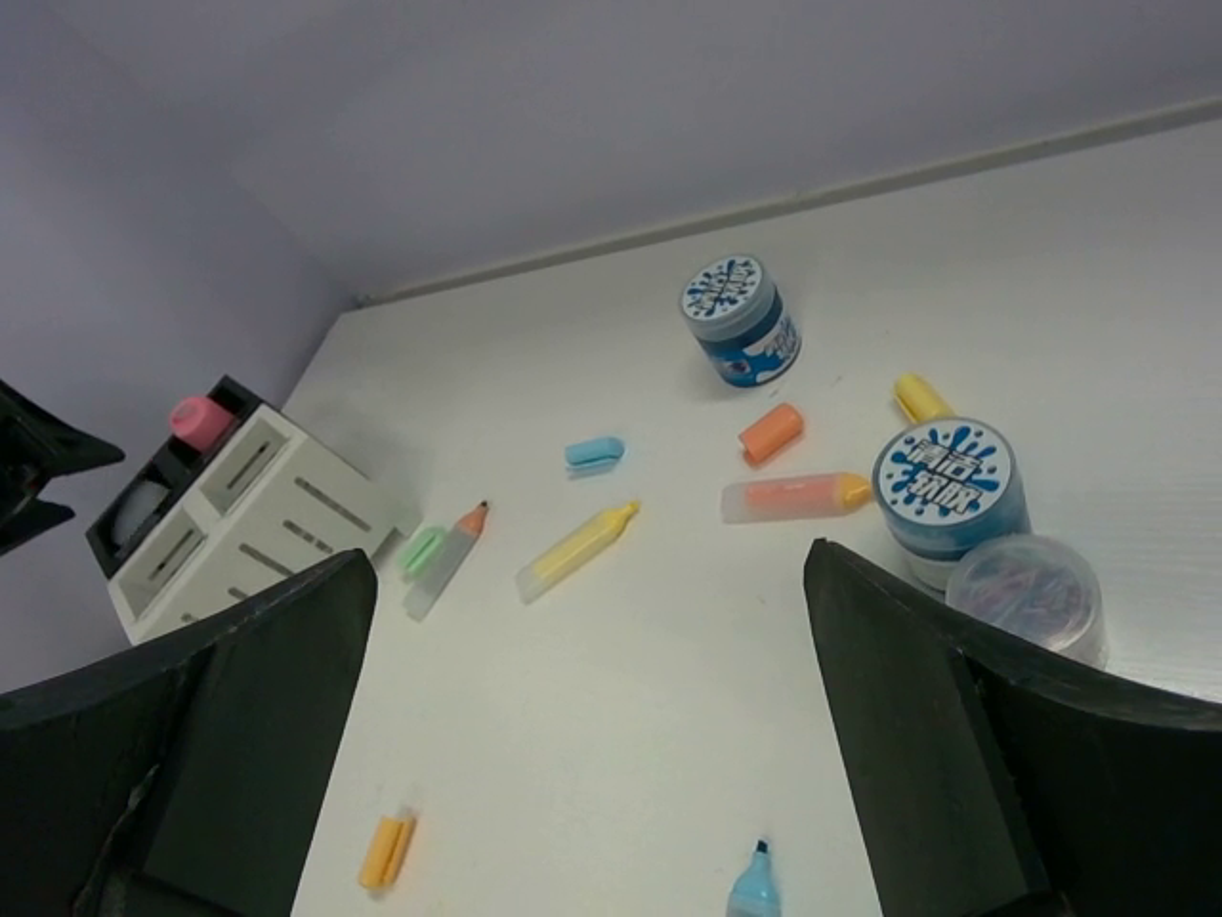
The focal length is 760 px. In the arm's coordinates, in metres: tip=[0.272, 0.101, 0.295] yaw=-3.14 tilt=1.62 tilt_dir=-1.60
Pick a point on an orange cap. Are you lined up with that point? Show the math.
Orange cap: pixel (778, 428)
Spot straight below the gripper: (915, 885)
Offset right in the image ≈ -0.011 m
Offset up in the image ≈ 0.260 m
Image right, in the arm's axes = (cos(yaw), sin(yaw)) = (cos(-3.14), sin(-3.14)) = (-1.000, -0.002)
Image up, in the arm's axes = (-sin(yaw), cos(yaw)) = (0.002, -1.000)
Move = offset right × image right + offset up × image up = -0.011 × (-1.000, -0.002) + 0.260 × (0.002, -1.000) = (0.012, -0.260) m
Goal = tip + move = (0.272, 0.101) + (0.012, -0.260) = (0.284, -0.159) m
Distance to move = √(0.012² + (-0.260)²) = 0.260 m
Lined up (within 0.02 m)? 0.260 ≥ 0.02, so no
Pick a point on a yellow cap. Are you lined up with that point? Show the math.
Yellow cap: pixel (919, 400)
Spot straight below the gripper: (915, 885)
Offset right in the image ≈ 0.074 m
Offset up in the image ≈ 0.239 m
Image right, in the arm's axes = (cos(yaw), sin(yaw)) = (cos(-3.14), sin(-3.14)) = (-1.000, -0.002)
Image up, in the arm's axes = (-sin(yaw), cos(yaw)) = (0.002, -1.000)
Move = offset right × image right + offset up × image up = 0.074 × (-1.000, -0.002) + 0.239 × (0.002, -1.000) = (-0.074, -0.239) m
Goal = tip + move = (0.272, 0.101) + (-0.074, -0.239) = (0.198, -0.138) m
Distance to move = √((-0.074)² + (-0.239)²) = 0.250 m
Lined up (within 0.02 m)? 0.250 ≥ 0.02, so no
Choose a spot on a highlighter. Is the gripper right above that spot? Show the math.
Highlighter: pixel (604, 526)
Spot straight below the gripper: (915, 885)
Offset right in the image ≈ -0.143 m
Offset up in the image ≈ 0.238 m
Image right, in the arm's axes = (cos(yaw), sin(yaw)) = (cos(-3.14), sin(-3.14)) = (-1.000, -0.002)
Image up, in the arm's axes = (-sin(yaw), cos(yaw)) = (0.002, -1.000)
Move = offset right × image right + offset up × image up = -0.143 × (-1.000, -0.002) + 0.238 × (0.002, -1.000) = (0.143, -0.238) m
Goal = tip + move = (0.272, 0.101) + (0.143, -0.238) = (0.415, -0.137) m
Distance to move = √(0.143² + (-0.238)²) = 0.278 m
Lined up (within 0.02 m)? 0.278 ≥ 0.02, so no
